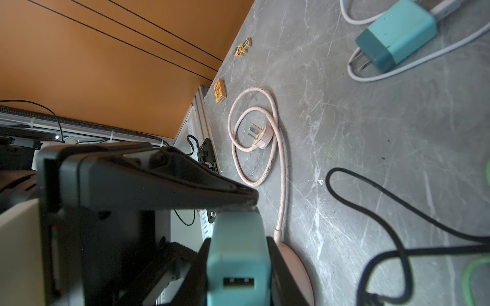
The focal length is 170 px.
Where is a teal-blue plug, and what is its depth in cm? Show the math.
Pixel: (404, 29)
Edges: (375, 20), (406, 57)
Span in the image = √((406 - 375)² + (57 - 20)²) = 48 px
Physical span ≈ 4.3 cm
Distance from the camera = focal length × physical span / span in the image = 170 × 4.3 / 48 = 15.2 cm
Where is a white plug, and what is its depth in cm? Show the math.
Pixel: (262, 135)
Edges: (250, 136), (271, 138)
Span in the image = √((271 - 250)² + (138 - 136)²) = 21 px
Physical span ≈ 3.4 cm
Distance from the camera = focal length × physical span / span in the image = 170 × 3.4 / 21 = 27.5 cm
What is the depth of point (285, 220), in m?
0.247
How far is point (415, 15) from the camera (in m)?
0.145
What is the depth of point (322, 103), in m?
0.226
